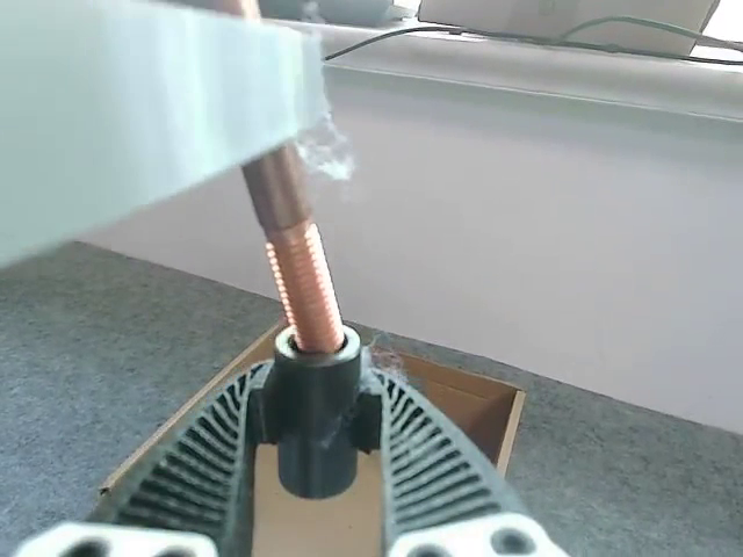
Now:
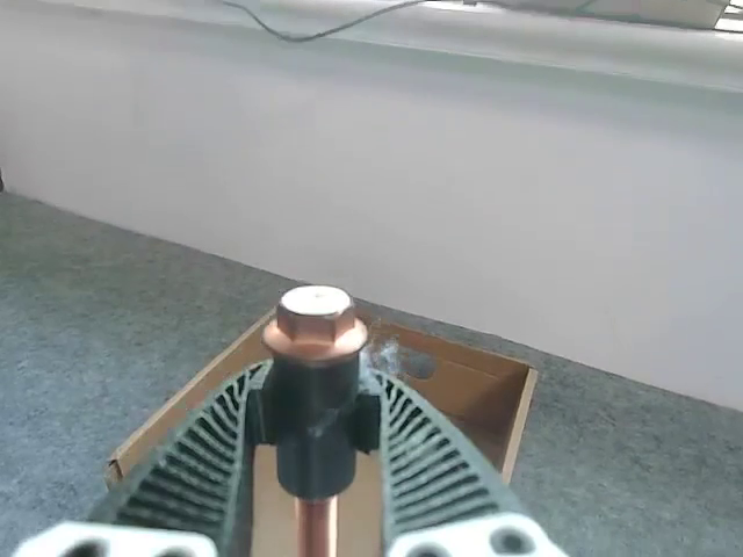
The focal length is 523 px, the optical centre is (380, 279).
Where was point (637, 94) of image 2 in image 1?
[616, 124]
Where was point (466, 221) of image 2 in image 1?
[454, 245]
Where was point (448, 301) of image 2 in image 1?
[438, 323]
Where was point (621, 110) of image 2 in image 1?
[601, 140]
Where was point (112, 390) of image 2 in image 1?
[104, 417]
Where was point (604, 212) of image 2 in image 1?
[587, 237]
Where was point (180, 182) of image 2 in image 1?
[173, 208]
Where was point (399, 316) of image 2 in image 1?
[390, 338]
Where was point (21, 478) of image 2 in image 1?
[12, 507]
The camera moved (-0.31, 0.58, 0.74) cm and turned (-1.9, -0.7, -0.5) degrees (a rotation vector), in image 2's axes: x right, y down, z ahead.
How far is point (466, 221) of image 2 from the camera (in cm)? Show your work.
In image 1: (454, 245)
Lens distortion: small
Corrected for the turn = (454, 245) rotated by (1.9, 0.7, 0.5) degrees = (461, 228)
Disparity in y = 228 − 221 = 7 px, too small to triangulate
Estimated depth ≈ 43.7 cm
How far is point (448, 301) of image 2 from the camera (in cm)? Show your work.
In image 1: (438, 323)
Lens distortion: small
Corrected for the turn = (438, 323) rotated by (1.9, 0.7, 0.5) degrees = (444, 306)
Disparity in y = 306 − 301 = 5 px, too small to triangulate
Estimated depth ≈ 48.3 cm
